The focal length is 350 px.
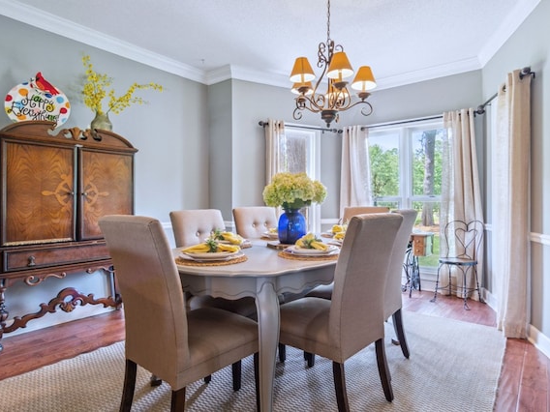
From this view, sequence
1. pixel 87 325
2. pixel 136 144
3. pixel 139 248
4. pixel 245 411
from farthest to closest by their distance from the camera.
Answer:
pixel 136 144 → pixel 87 325 → pixel 245 411 → pixel 139 248

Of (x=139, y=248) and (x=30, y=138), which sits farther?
(x=30, y=138)

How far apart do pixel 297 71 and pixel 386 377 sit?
2010 millimetres

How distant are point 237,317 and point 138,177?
2.42m

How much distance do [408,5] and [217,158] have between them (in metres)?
2.56

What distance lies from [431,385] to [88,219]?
2.77 m

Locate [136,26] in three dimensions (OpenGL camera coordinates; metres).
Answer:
(-1.27, 1.64, -3.20)

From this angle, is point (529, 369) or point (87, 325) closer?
point (529, 369)

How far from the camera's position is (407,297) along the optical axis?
3928mm

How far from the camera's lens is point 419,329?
293 cm

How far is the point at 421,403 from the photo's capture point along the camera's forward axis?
1858 mm

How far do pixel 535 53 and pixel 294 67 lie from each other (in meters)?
1.87

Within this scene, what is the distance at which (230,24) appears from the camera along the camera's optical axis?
315 cm

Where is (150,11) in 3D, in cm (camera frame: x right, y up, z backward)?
(-104, 163, -293)

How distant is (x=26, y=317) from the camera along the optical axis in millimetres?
2618

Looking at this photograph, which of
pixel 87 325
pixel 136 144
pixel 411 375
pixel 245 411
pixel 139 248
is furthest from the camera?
pixel 136 144

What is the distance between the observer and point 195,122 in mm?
4272

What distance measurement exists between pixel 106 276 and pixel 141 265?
90.6 inches

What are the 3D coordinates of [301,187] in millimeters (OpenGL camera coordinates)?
(168, 120, -2210)

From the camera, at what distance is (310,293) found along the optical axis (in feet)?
7.90

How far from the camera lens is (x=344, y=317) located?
1.63m

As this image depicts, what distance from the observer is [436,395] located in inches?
76.5

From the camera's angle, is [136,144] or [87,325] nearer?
[87,325]
